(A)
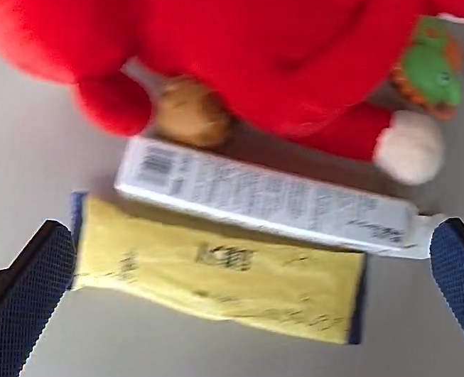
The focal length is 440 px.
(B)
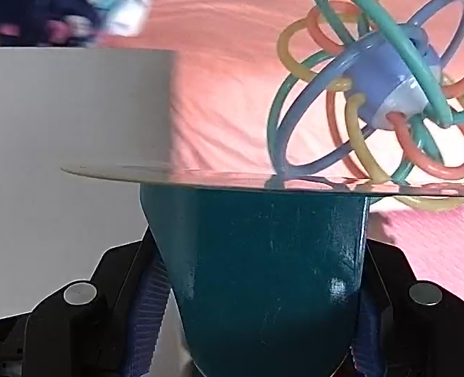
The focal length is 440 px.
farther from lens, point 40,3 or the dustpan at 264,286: Point 40,3.
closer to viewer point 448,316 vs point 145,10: Point 448,316.
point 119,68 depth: 336 mm.
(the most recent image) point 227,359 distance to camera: 90 mm.
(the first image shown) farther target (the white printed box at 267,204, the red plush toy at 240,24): The white printed box.
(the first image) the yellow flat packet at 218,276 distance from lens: 197 mm.
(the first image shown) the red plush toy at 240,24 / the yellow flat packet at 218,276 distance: 110 mm.
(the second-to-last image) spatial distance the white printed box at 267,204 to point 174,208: 43 mm.
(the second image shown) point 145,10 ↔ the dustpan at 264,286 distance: 784 mm.
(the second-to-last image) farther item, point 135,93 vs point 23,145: Point 23,145.
